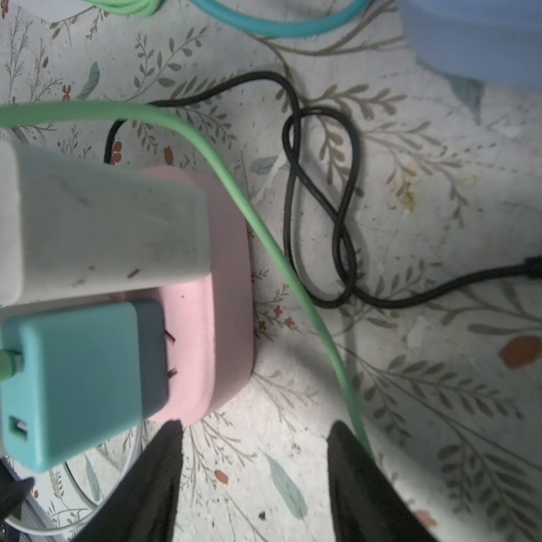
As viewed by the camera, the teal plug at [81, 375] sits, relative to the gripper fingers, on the left.
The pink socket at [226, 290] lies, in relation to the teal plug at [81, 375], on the right side of it in the image.
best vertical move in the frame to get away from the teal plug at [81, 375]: down
